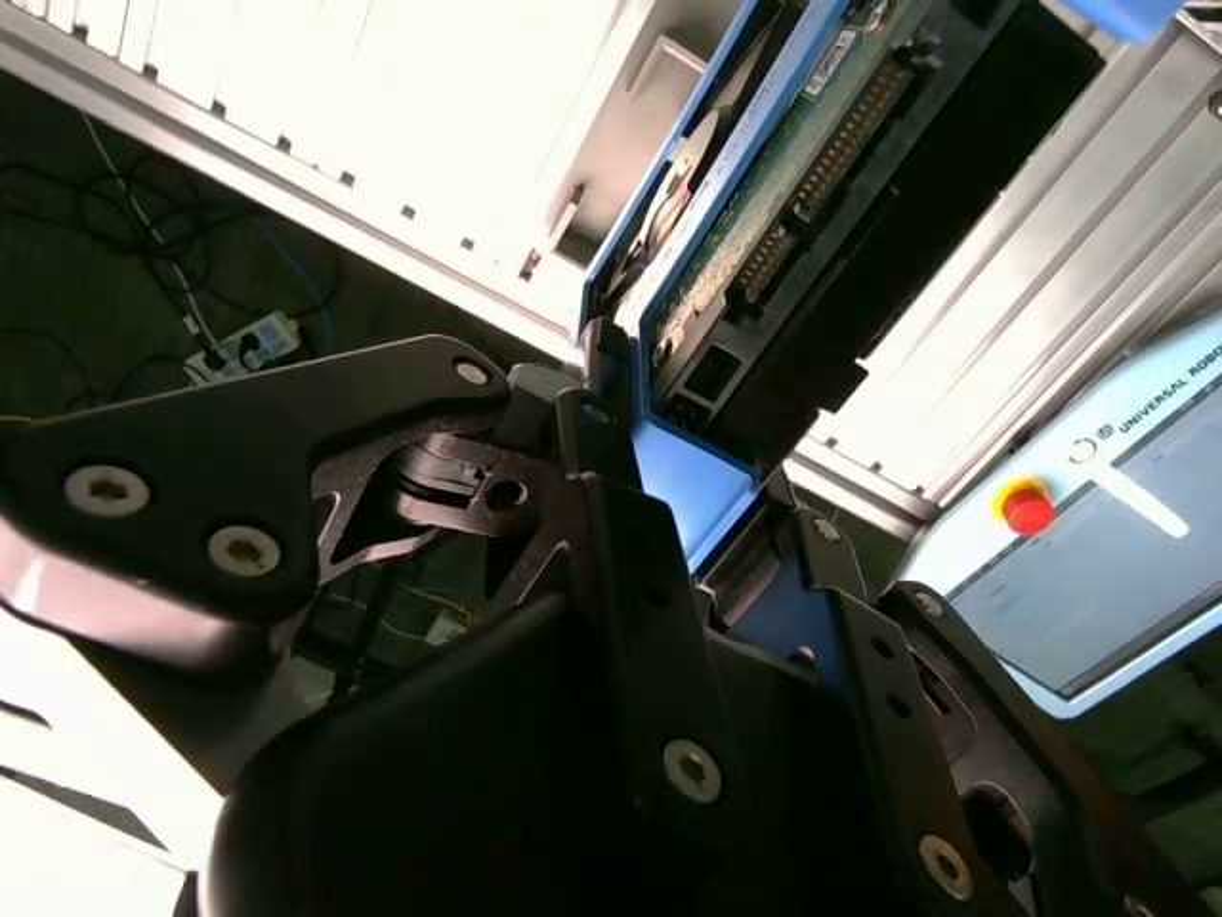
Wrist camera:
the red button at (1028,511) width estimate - 2.8 cm
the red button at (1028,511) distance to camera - 48.8 cm
